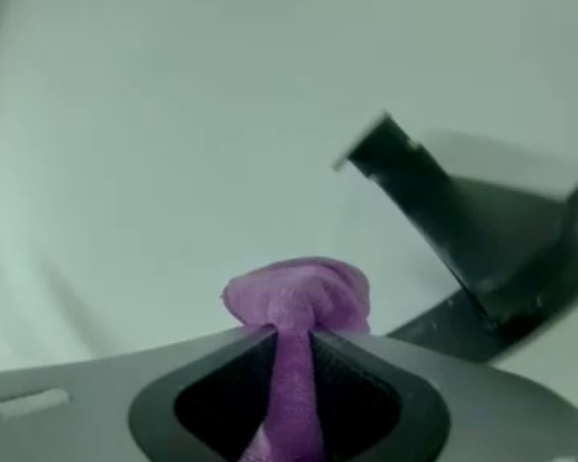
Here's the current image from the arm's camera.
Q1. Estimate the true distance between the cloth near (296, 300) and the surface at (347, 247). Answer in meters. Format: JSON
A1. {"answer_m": 0.165}

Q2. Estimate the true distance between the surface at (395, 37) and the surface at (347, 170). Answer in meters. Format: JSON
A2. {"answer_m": 0.142}

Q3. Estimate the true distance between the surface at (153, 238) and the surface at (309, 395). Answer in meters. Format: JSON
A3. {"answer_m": 0.343}

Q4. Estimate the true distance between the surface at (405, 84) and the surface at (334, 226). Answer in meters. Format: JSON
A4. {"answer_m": 0.162}

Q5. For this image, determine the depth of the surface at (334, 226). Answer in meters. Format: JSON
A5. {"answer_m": 0.260}

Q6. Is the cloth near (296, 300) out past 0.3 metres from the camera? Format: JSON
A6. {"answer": false}

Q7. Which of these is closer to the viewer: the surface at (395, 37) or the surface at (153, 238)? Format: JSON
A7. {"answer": "surface at (395, 37)"}

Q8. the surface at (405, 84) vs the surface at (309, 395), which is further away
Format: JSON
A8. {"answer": "surface at (405, 84)"}

